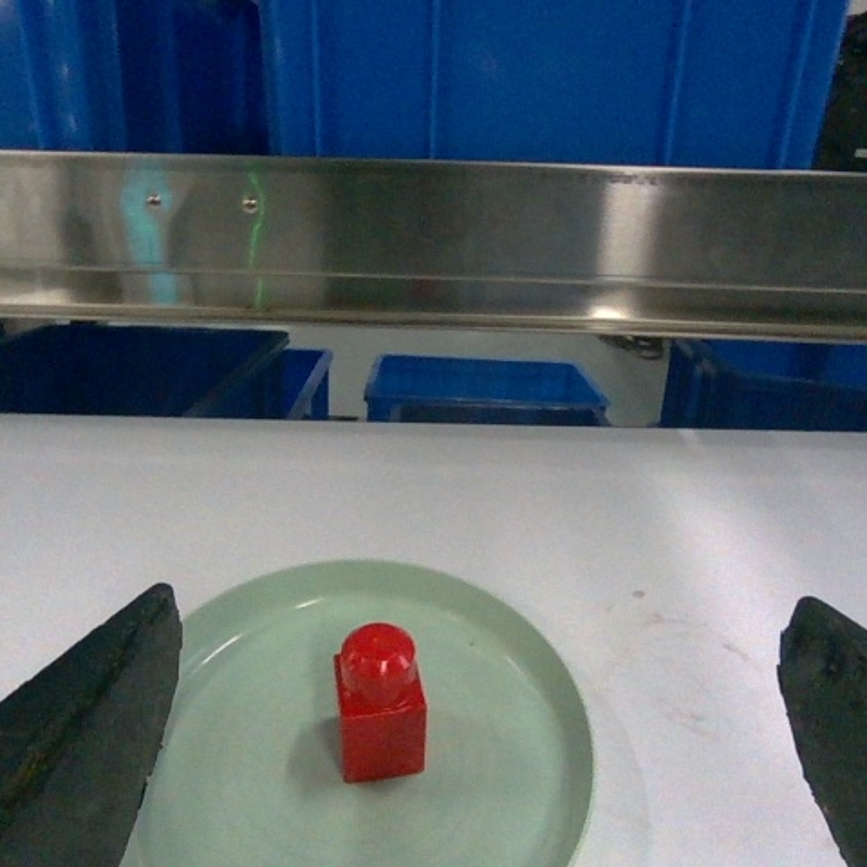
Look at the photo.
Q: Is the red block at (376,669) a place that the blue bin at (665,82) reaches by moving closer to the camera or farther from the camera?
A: closer
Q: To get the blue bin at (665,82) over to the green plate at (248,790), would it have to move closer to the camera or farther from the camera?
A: closer
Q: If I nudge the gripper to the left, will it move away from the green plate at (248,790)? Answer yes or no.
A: no
